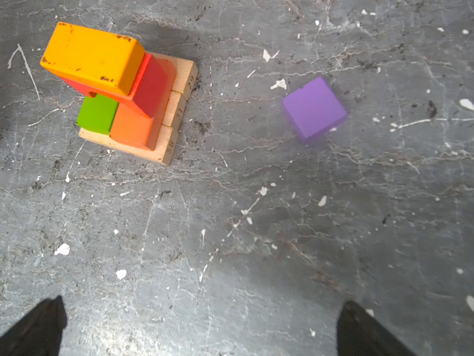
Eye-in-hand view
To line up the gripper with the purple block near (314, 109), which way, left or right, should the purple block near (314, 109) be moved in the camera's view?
left

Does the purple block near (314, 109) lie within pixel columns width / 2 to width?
yes

